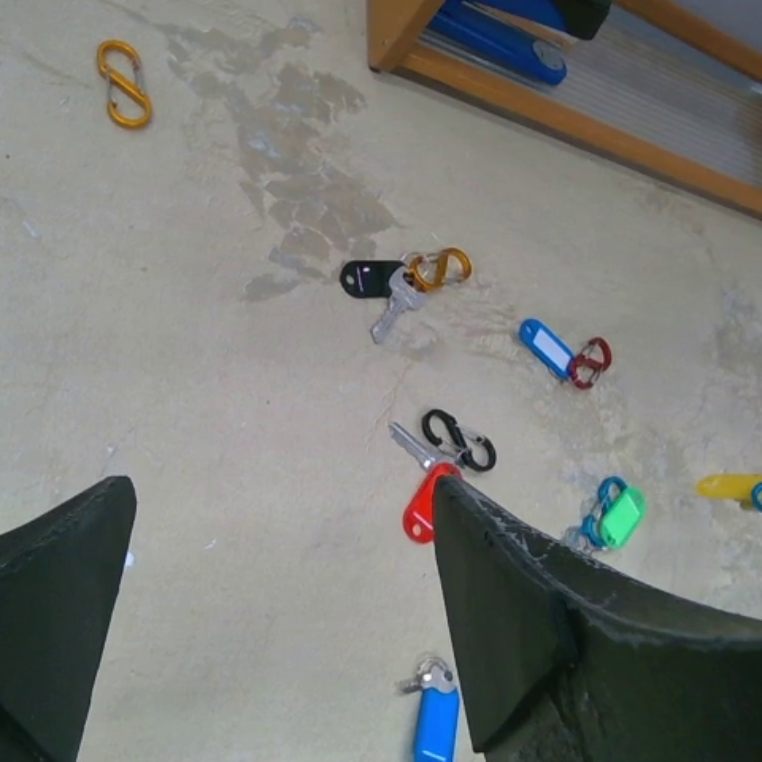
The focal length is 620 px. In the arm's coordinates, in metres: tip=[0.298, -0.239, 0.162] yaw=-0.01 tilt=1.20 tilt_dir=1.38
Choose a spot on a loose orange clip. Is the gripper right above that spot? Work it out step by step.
Loose orange clip: pixel (124, 83)
Where the gripper would land: (155, 540)
Offset right in the picture ≈ -0.038 m
Offset up in the picture ≈ 0.231 m
Picture right, in the arm's axes = (cos(yaw), sin(yaw)) = (cos(-0.01), sin(-0.01)) = (1.000, -0.010)
Picture up, in the arm's axes = (-sin(yaw), cos(yaw)) = (0.010, 1.000)
Move = offset right × picture right + offset up × picture up = -0.038 × (1.000, -0.010) + 0.231 × (0.010, 1.000) = (-0.036, 0.231) m
New position = tip + move = (0.298, -0.239) + (-0.036, 0.231) = (0.262, -0.008) m
Distance to move = √((-0.036)² + 0.231²) = 0.234 m
Lined up (within 0.02 m)? 0.234 ≥ 0.02, so no
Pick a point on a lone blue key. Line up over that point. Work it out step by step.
Lone blue key: pixel (434, 718)
Where the gripper would land: (155, 540)
Offset right in the picture ≈ 0.140 m
Offset up in the picture ≈ -0.080 m
Picture right, in the arm's axes = (cos(yaw), sin(yaw)) = (cos(-0.01), sin(-0.01)) = (1.000, -0.010)
Picture up, in the arm's axes = (-sin(yaw), cos(yaw)) = (0.010, 1.000)
Move = offset right × picture right + offset up × picture up = 0.140 × (1.000, -0.010) + (-0.080) × (0.010, 1.000) = (0.139, -0.081) m
New position = tip + move = (0.298, -0.239) + (0.139, -0.081) = (0.437, -0.320) m
Distance to move = √(0.139² + (-0.081)²) = 0.161 m
Lined up already (within 0.02 m)? 0.161 ≥ 0.02, so no
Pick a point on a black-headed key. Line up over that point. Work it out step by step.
Black-headed key: pixel (369, 280)
Where the gripper would land: (155, 540)
Offset right in the picture ≈ 0.108 m
Offset up in the picture ≈ 0.150 m
Picture right, in the arm's axes = (cos(yaw), sin(yaw)) = (cos(-0.01), sin(-0.01)) = (1.000, -0.010)
Picture up, in the arm's axes = (-sin(yaw), cos(yaw)) = (0.010, 1.000)
Move = offset right × picture right + offset up × picture up = 0.108 × (1.000, -0.010) + 0.150 × (0.010, 1.000) = (0.110, 0.149) m
New position = tip + move = (0.298, -0.239) + (0.110, 0.149) = (0.408, -0.090) m
Distance to move = √(0.110² + 0.149²) = 0.185 m
Lined up already (within 0.02 m)? 0.185 ≥ 0.02, so no
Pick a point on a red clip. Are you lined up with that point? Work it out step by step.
Red clip: pixel (589, 362)
Where the gripper would land: (155, 540)
Offset right in the picture ≈ 0.274 m
Offset up in the picture ≈ 0.125 m
Picture right, in the arm's axes = (cos(yaw), sin(yaw)) = (cos(-0.01), sin(-0.01)) = (1.000, -0.010)
Picture up, in the arm's axes = (-sin(yaw), cos(yaw)) = (0.010, 1.000)
Move = offset right × picture right + offset up × picture up = 0.274 × (1.000, -0.010) + 0.125 × (0.010, 1.000) = (0.275, 0.122) m
New position = tip + move = (0.298, -0.239) + (0.275, 0.122) = (0.573, -0.117) m
Distance to move = √(0.275² + 0.122²) = 0.301 m
Lined up (within 0.02 m)? 0.301 ≥ 0.02, so no
